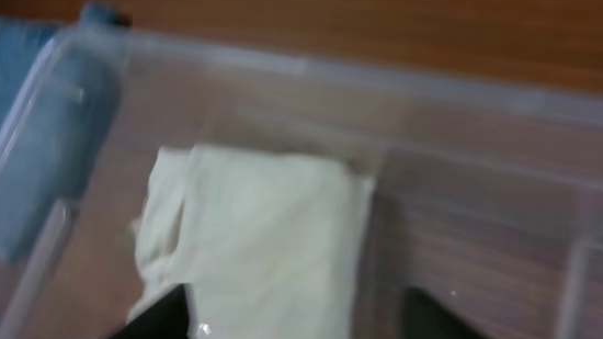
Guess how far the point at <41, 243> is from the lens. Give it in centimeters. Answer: 33.6 cm.
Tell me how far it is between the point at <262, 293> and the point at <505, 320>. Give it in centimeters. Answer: About 14.7 cm apart.
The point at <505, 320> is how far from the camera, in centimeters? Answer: It's roughly 20.9 cm from the lens.
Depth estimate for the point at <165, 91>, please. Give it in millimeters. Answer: It's 345 mm away.
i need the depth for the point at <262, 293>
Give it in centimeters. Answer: It's roughly 18.0 cm from the lens.
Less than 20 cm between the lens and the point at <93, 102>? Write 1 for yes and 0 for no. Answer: 0
